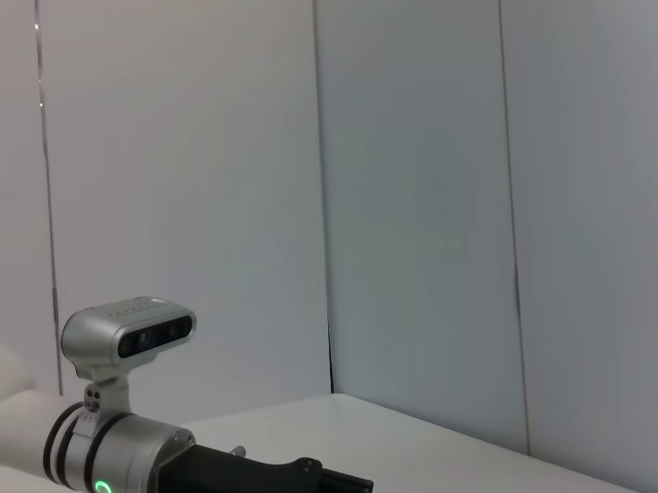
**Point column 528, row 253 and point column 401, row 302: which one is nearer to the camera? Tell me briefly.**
Point column 528, row 253 is closest.

